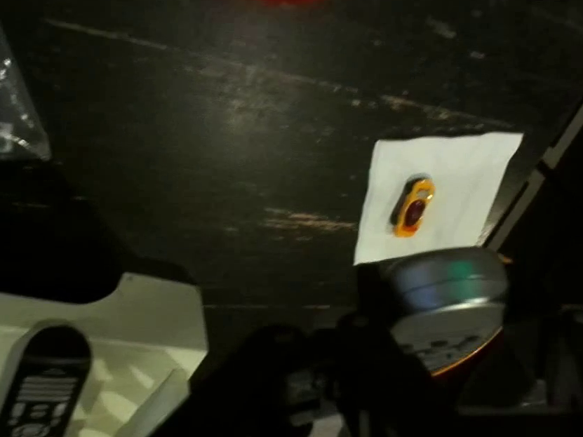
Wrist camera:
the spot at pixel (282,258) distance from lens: 0.570 m
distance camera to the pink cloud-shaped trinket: Not in this picture
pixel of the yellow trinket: (414,208)
